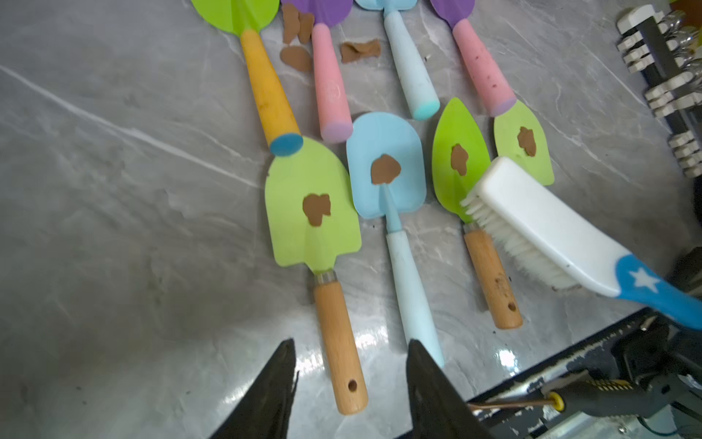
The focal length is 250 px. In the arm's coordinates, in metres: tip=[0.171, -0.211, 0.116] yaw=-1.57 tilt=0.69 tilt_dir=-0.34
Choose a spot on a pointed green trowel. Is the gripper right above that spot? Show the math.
Pointed green trowel: pixel (448, 125)
Going straight down, the gripper lands at: (316, 313)
Error right in the picture ~ 0.122 m
Error up in the picture ~ 0.154 m
Picture right, in the arm's axes = (cos(yaw), sin(yaw)) = (cos(-1.57), sin(-1.57)) = (0.001, -1.000)
Picture up, in the arm's axes = (-sin(yaw), cos(yaw)) = (1.000, 0.001)
Move = error right * picture right + error up * picture up = 0.122 * (0.001, -1.000) + 0.154 * (1.000, 0.001) = (0.154, -0.122) m
Goal = tip + move = (0.171, -0.211) + (0.154, -0.122) = (0.325, -0.333) m
Distance to move = sqrt(0.154**2 + (-0.122)**2) = 0.196 m
Lined up (within 0.02 m)? 0.196 >= 0.02, so no
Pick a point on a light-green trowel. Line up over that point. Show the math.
Light-green trowel: pixel (296, 235)
Going straight down, the gripper lands at: (316, 313)
Error right in the picture ~ -0.016 m
Error up in the picture ~ 0.054 m
Picture right, in the arm's axes = (cos(yaw), sin(yaw)) = (cos(-1.57), sin(-1.57)) = (0.001, -1.000)
Picture up, in the arm's axes = (-sin(yaw), cos(yaw)) = (1.000, 0.001)
Move = error right * picture right + error up * picture up = -0.016 * (0.001, -1.000) + 0.054 * (1.000, 0.001) = (0.054, 0.016) m
Goal = tip + move = (0.171, -0.211) + (0.054, 0.016) = (0.225, -0.195) m
Distance to move = sqrt(0.054**2 + 0.016**2) = 0.056 m
Already lined up (within 0.02 m)? 0.056 >= 0.02, so no
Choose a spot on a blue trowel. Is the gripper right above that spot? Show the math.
Blue trowel: pixel (383, 136)
Going straight down, the gripper lands at: (316, 313)
Error right in the picture ~ 0.057 m
Error up in the picture ~ 0.138 m
Picture right, in the arm's axes = (cos(yaw), sin(yaw)) = (cos(-1.57), sin(-1.57)) = (0.001, -1.000)
Picture up, in the arm's axes = (-sin(yaw), cos(yaw)) = (1.000, 0.001)
Move = error right * picture right + error up * picture up = 0.057 * (0.001, -1.000) + 0.138 * (1.000, 0.001) = (0.138, -0.057) m
Goal = tip + move = (0.171, -0.211) + (0.138, -0.057) = (0.309, -0.268) m
Distance to move = sqrt(0.138**2 + (-0.057)**2) = 0.149 m
Lined up (within 0.02 m)? 0.149 >= 0.02, so no
